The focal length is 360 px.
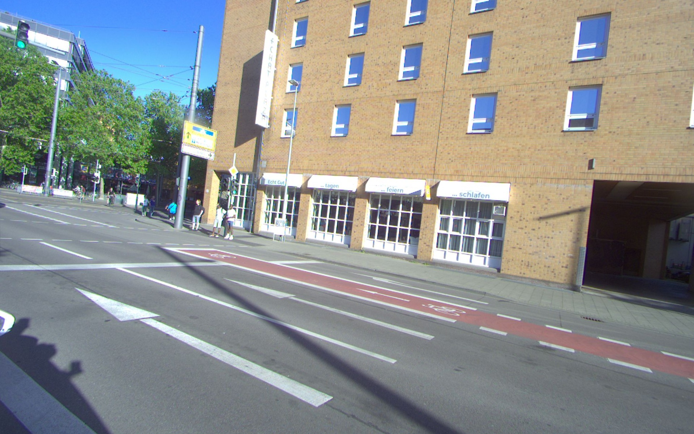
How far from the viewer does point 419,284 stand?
39.5 ft

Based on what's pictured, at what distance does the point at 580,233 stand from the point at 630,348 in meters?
8.44

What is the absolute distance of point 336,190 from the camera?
1981cm

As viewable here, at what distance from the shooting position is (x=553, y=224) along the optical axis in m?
14.7

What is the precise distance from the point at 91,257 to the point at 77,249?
4.34 feet

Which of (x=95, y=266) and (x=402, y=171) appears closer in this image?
(x=95, y=266)

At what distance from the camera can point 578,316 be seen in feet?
32.4

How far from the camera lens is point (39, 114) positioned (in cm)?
4666

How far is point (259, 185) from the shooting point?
23.4 meters

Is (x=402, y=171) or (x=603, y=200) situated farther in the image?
(x=603, y=200)

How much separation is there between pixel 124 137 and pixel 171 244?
54190 mm

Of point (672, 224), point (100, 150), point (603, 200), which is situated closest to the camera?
point (603, 200)

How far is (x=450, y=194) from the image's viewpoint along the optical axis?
16537 mm

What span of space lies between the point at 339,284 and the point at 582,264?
10455 millimetres

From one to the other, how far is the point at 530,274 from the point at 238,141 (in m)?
19.7

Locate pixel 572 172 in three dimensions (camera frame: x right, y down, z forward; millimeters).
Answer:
(9043, -2103, 14405)

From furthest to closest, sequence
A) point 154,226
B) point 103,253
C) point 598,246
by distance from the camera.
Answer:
point 598,246 > point 154,226 > point 103,253

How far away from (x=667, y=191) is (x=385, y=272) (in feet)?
41.4

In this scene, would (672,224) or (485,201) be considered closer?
(485,201)

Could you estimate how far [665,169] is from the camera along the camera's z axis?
42.3 feet

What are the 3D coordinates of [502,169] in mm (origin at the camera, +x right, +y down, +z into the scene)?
(6818, -2426, 15756)

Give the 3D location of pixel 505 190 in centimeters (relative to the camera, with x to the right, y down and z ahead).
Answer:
(677, -151, 1539)

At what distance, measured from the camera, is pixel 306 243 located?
68.4 feet
